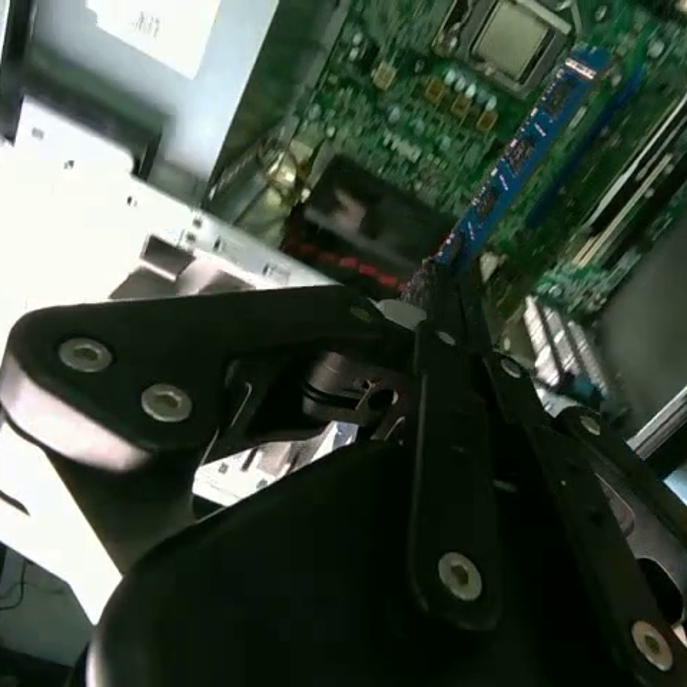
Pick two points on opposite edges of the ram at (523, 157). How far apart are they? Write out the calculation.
Physical size ≈ 1.0 cm
Edges: (508, 147), (536, 166)
Size in the image = √((536 - 508)² + (166 - 147)²) = 34 px
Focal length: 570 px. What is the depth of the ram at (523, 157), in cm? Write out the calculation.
Distance = focal length · physical size / size in the image = 570 · 1.0 / 34 = 16.8 cm
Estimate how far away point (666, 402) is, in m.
0.29
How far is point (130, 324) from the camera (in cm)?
8.4
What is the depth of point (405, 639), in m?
0.06
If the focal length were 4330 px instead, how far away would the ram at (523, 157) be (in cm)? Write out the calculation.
Distance = focal length · physical size / size in the image = 4330 · 1.0 / 34 = 127.4 cm
